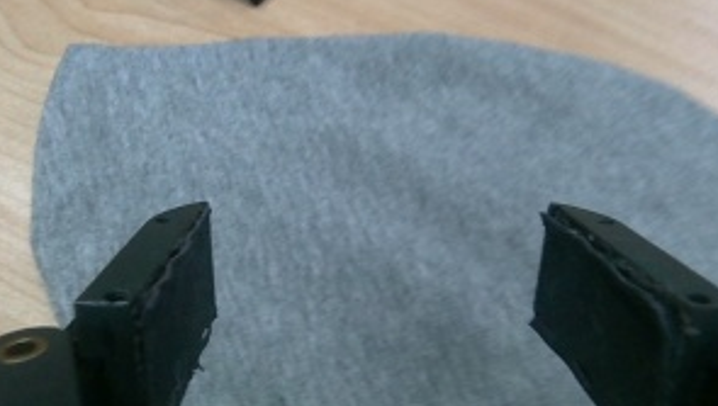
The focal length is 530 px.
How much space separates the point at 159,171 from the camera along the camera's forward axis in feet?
0.46

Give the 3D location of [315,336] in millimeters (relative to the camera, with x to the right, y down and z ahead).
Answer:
(-11, 32, 127)

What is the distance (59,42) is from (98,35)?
0.01 metres

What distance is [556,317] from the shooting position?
96mm

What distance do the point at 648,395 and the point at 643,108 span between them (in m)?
0.12

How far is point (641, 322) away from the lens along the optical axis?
0.07 metres

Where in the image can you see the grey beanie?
(376, 229)

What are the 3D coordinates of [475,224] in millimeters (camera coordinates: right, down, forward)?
(32, 6, 147)

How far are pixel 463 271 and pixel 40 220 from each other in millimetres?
107

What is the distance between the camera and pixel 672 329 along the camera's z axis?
0.222 feet

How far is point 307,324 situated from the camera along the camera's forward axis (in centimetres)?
12.8

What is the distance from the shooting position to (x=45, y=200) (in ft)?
0.42

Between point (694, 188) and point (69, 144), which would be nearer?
point (69, 144)

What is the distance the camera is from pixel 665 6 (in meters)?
0.20

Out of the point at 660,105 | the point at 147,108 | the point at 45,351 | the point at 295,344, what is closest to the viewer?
the point at 45,351

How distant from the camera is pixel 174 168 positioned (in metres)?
0.14

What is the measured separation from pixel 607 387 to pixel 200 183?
106mm

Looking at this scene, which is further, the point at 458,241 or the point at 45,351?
the point at 458,241
